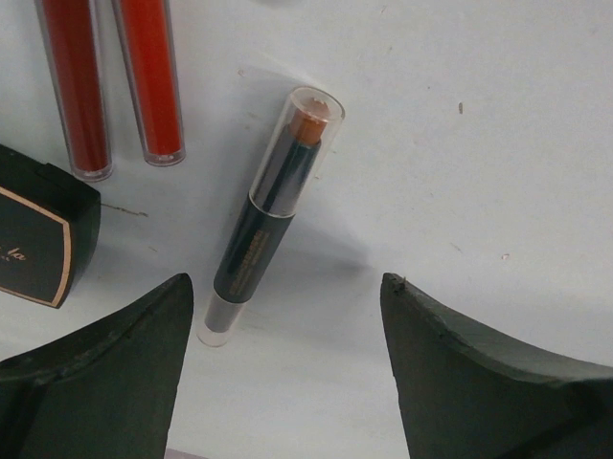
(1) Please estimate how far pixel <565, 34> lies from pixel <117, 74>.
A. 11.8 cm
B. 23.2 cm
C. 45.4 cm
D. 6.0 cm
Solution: A
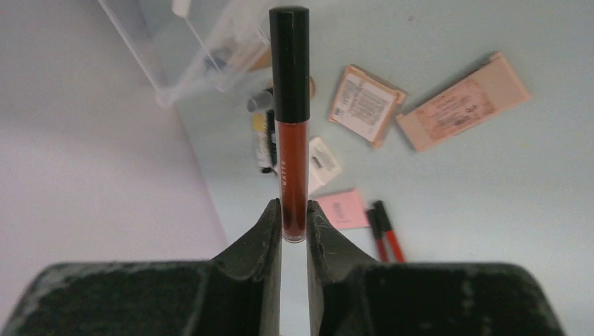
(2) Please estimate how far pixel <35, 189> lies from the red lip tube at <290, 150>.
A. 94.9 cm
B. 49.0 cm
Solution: B
